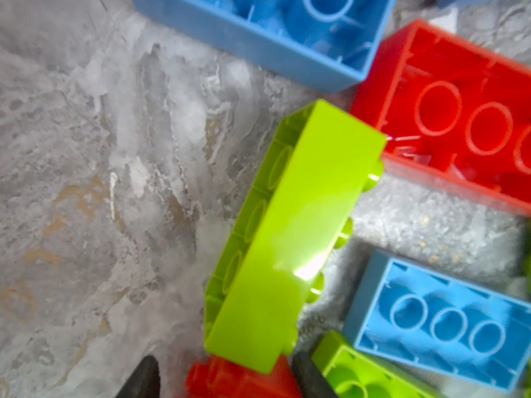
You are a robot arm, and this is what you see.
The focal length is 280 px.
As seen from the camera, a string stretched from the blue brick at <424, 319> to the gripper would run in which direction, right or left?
left
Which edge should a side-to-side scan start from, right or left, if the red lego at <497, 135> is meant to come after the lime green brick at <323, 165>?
left
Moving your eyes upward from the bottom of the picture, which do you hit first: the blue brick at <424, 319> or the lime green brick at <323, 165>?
the blue brick
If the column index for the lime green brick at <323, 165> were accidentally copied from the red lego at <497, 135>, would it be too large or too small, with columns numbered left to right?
too large
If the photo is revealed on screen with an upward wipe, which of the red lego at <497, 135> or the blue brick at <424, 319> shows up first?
the blue brick
